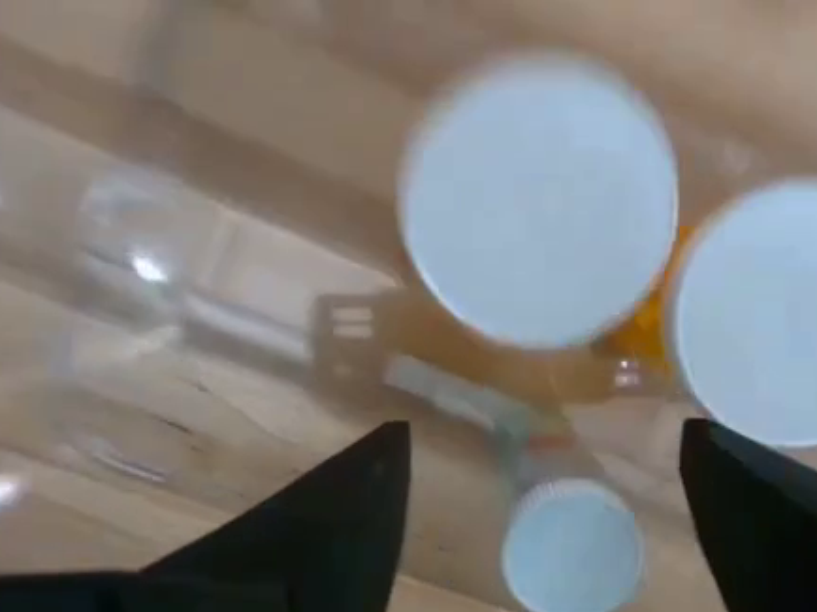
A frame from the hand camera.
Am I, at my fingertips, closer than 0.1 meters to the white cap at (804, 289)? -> yes
